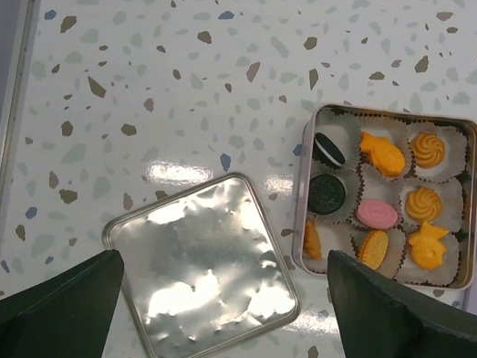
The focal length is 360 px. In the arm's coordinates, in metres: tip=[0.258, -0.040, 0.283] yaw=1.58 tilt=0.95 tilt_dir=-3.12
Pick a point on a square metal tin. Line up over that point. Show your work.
Square metal tin: pixel (207, 282)
Where the gripper would land: (236, 243)
Offset right in the picture ~ -0.033 m
Offset up in the picture ~ -0.046 m
Picture right, in the arm's axes = (cos(yaw), sin(yaw)) = (cos(1.58), sin(1.58)) = (-0.009, 1.000)
Picture up, in the arm's axes = (-sin(yaw), cos(yaw)) = (-1.000, -0.009)
Move = offset right * picture right + offset up * picture up = -0.033 * (-0.009, 1.000) + (-0.046) * (-1.000, -0.009) = (0.046, -0.033) m
Target = tip + move = (0.258, -0.040) + (0.046, -0.033) = (0.304, -0.073) m
Distance to move = sqrt(0.046**2 + (-0.033)**2) = 0.057 m
Lined up before the move (within 0.02 m)? 0.057 >= 0.02, so no
